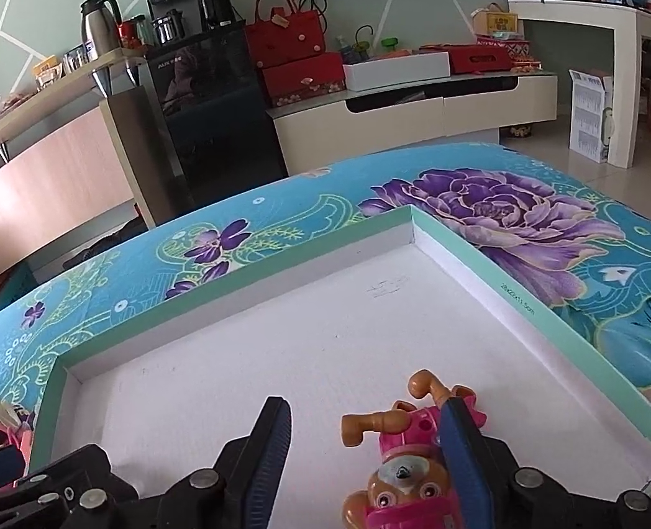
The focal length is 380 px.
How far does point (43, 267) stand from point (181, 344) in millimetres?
1771

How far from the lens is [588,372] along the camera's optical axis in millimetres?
133

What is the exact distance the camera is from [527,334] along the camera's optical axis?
0.173 m

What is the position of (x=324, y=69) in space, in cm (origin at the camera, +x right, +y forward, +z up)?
(-1.9, 133.6, 75.7)

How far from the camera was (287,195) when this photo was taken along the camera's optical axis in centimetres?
39.1

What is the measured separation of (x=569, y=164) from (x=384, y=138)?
80.0cm

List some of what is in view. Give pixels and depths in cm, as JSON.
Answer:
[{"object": "pink pup toy", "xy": [404, 493], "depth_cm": 10.3}]

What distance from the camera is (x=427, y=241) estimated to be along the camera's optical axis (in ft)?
0.850

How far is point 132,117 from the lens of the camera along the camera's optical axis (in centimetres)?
100.9

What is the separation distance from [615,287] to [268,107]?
1378mm

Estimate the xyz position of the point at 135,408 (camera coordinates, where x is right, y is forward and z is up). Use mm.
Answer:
(-123, 209, -87)

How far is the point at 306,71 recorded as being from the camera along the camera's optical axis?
1326mm

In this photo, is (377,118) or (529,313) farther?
(377,118)

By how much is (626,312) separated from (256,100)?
3.939ft

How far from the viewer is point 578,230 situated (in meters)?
0.243

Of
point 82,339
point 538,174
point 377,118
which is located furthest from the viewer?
point 377,118

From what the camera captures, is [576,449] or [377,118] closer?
[576,449]

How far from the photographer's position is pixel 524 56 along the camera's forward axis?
1458 millimetres
